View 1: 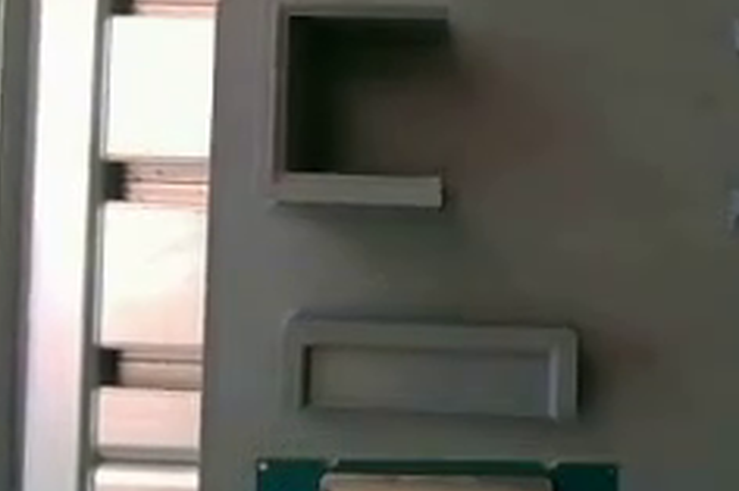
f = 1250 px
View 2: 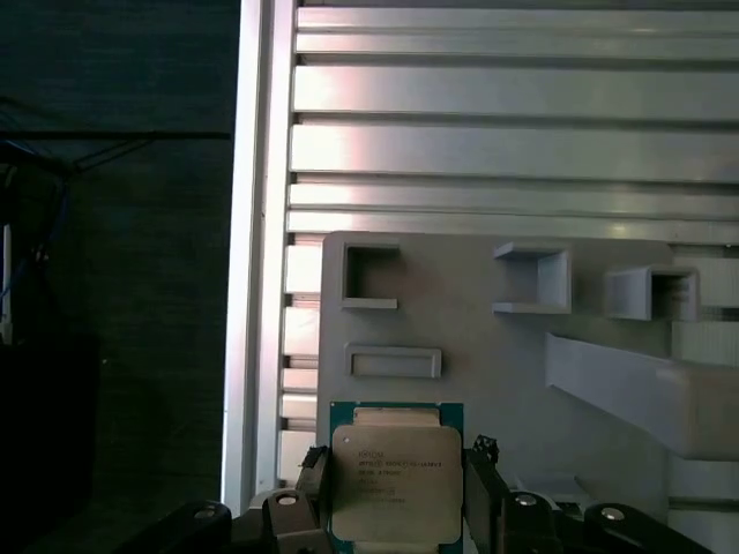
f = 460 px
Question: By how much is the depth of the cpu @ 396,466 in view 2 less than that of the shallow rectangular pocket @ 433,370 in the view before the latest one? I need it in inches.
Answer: 3.7 inches.

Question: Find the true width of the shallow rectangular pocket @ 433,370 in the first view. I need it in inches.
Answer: 0.7 inches.

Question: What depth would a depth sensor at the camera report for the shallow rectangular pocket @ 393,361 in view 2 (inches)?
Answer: 10.8 inches.

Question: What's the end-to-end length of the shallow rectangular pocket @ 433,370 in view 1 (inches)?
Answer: 2.2 inches.

